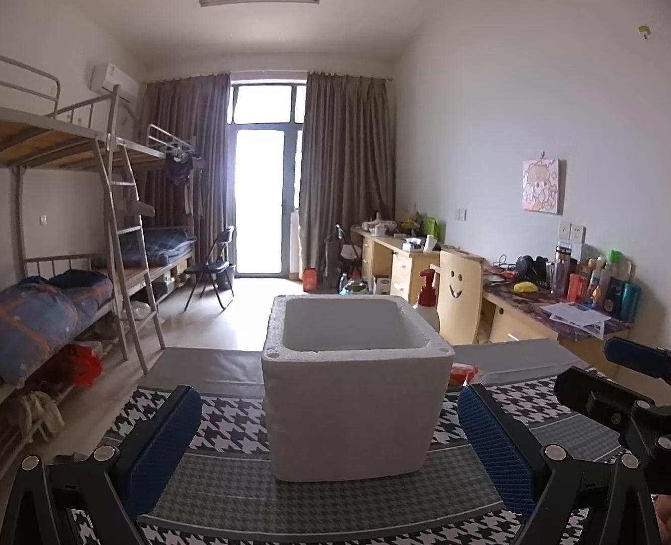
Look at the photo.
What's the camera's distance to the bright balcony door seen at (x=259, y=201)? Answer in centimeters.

379.9

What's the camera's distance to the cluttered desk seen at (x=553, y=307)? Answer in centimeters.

91.8

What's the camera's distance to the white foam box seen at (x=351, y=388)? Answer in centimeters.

24.9

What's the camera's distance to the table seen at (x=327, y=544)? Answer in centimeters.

19.9

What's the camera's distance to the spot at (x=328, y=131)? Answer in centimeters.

356.4

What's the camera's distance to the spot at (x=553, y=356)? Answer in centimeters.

57.1

